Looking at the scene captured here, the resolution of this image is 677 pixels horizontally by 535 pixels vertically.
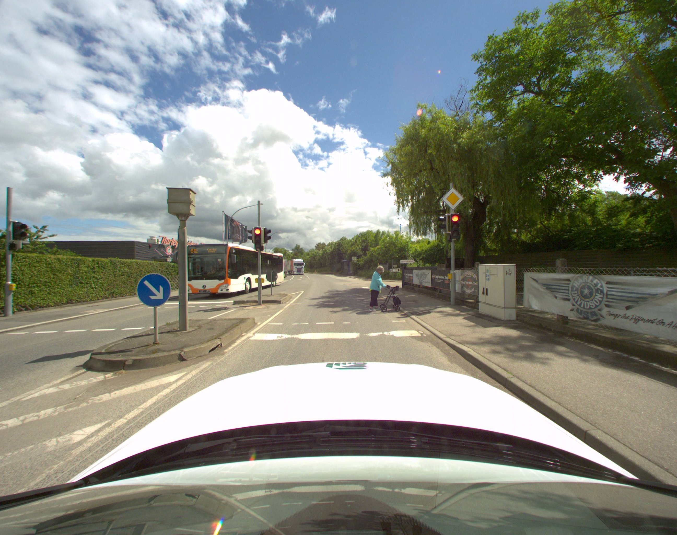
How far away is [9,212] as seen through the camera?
834cm

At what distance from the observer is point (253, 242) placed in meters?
10.3

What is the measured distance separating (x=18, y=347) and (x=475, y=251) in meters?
22.9

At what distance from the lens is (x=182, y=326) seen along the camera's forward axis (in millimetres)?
5506

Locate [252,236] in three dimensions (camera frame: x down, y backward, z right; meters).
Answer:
(-1.18, -10.29, -3.67)

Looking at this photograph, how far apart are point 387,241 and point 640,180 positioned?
25.8m

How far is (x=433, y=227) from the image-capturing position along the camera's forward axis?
64.8ft

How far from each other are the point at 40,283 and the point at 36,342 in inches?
239

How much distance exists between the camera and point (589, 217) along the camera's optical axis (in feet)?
57.3

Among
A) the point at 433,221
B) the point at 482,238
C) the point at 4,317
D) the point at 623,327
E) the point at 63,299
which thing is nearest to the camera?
the point at 623,327

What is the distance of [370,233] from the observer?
1915 inches

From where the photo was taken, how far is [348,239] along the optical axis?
187 ft

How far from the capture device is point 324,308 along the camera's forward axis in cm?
949

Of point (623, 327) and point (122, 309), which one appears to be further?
point (122, 309)

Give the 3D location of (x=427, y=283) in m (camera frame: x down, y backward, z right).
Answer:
(0.83, -12.57, 4.16)

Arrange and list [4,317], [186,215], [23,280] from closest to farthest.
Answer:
[186,215]
[4,317]
[23,280]

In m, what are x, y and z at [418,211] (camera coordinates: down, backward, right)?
(-3.54, -16.72, 4.96)

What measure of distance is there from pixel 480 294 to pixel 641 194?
1314cm

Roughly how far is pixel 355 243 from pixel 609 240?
39.1 metres

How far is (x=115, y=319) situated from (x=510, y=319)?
11.6 metres

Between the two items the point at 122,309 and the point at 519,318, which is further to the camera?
the point at 122,309

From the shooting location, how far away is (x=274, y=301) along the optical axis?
10.7m

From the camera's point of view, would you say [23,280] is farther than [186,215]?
Yes
